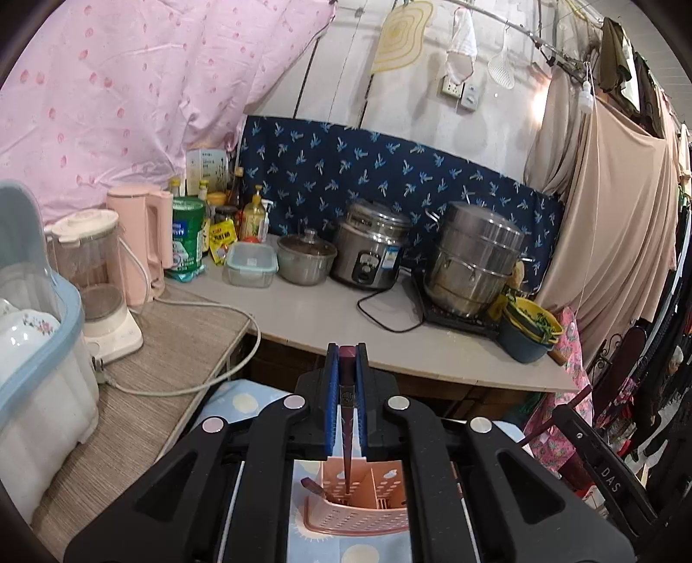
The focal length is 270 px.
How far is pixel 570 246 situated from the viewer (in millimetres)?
850

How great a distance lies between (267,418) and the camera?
0.225 ft

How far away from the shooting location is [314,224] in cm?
111.5

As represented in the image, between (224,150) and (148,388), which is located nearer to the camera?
(148,388)

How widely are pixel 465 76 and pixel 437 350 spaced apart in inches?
36.80

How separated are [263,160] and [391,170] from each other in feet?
1.748

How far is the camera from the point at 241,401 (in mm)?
424

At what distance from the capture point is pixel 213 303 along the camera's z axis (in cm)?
54.8

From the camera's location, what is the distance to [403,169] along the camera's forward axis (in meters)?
0.953

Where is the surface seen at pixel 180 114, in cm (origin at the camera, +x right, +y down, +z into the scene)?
(-49.7, -49.4, 56.0)

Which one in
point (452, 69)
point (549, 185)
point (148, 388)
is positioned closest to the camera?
point (148, 388)

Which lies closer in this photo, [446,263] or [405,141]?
[446,263]

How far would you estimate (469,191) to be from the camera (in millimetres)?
958

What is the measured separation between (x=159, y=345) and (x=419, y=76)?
1.302 metres

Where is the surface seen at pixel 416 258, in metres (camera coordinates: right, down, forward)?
(0.303, -0.097, 1.127)

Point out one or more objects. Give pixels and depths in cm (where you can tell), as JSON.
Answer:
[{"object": "rice cooker", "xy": [372, 251], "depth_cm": 80.3}, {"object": "dish bin", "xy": [39, 347]}, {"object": "steel steamer pot", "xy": [476, 260], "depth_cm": 69.4}, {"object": "counter", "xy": [329, 312], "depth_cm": 71.0}, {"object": "blender", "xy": [95, 277]}, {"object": "pink perforated utensil holder", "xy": [359, 516]}]

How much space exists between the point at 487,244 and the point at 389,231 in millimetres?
297

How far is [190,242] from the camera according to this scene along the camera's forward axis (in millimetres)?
605
